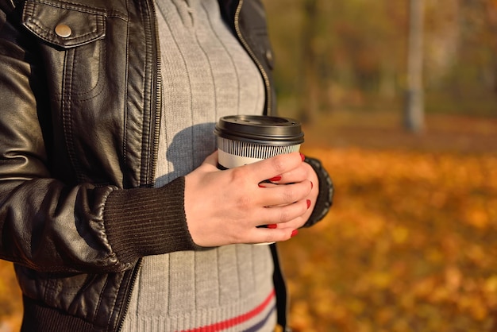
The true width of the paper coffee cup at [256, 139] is 0.088 meters.
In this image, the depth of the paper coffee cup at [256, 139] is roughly 0.741 meters.
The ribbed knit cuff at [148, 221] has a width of 0.080 meters.
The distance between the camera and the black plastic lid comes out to 0.738 meters.
